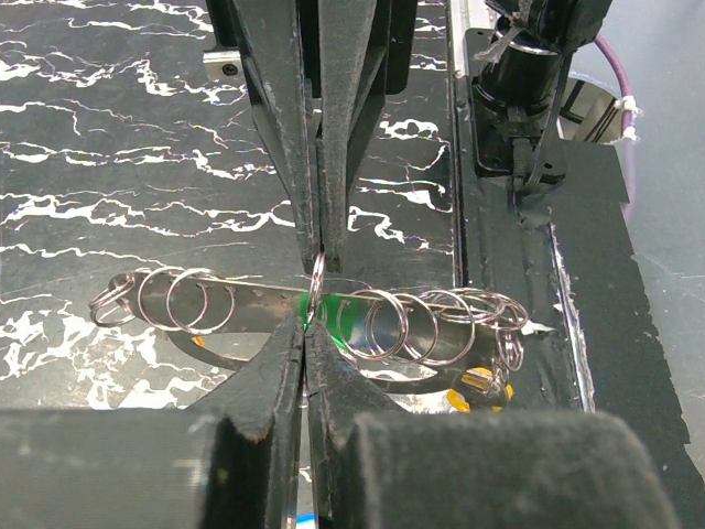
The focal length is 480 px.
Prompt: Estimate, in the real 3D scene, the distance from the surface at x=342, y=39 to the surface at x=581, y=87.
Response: They're about 41.2 centimetres apart.

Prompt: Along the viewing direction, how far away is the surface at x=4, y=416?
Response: 3.1 centimetres from the camera.

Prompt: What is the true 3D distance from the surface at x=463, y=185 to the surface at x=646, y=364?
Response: My estimate is 17.2 centimetres.

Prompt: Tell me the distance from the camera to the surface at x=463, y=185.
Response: About 38.0 centimetres.

